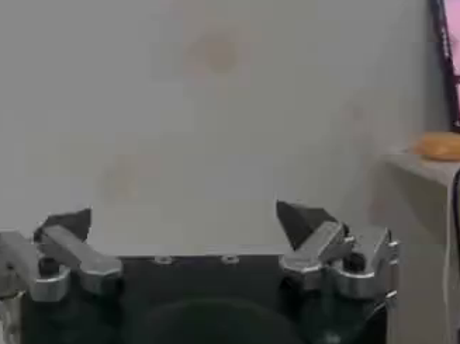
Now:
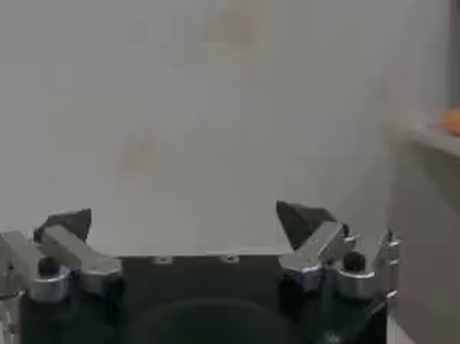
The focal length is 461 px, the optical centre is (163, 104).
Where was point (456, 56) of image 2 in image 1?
[431, 81]
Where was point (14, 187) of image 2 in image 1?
out of view
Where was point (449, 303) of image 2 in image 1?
[428, 326]
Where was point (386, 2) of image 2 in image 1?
[362, 27]
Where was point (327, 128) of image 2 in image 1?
[306, 151]
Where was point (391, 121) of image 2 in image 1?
[369, 144]
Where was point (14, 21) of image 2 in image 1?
out of view
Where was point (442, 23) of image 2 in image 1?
[417, 48]
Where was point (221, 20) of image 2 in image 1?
[201, 44]
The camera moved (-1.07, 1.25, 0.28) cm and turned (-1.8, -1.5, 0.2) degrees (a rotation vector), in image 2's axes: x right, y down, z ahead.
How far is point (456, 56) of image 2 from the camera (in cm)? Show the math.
In image 1: (431, 81)
Lens distortion: small
With the camera's turn undone = (431, 81) rotated by (1.8, 1.5, -0.2) degrees = (448, 65)
Disparity in y = 65 - 56 = 9 px, too small to triangulate
Estimated depth ≈ 67.1 cm
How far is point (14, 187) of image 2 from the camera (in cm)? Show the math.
In image 1: out of view, so can't triangulate
Estimated depth ≈ 67.7 cm
